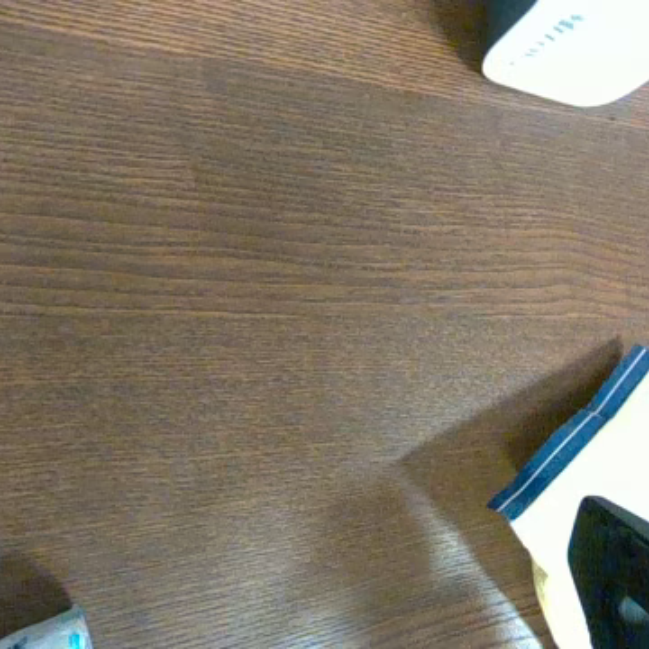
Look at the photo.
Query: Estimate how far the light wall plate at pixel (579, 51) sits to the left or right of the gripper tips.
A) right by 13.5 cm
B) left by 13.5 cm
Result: A)
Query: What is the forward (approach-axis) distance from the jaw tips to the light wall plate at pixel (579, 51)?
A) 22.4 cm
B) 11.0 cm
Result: A)
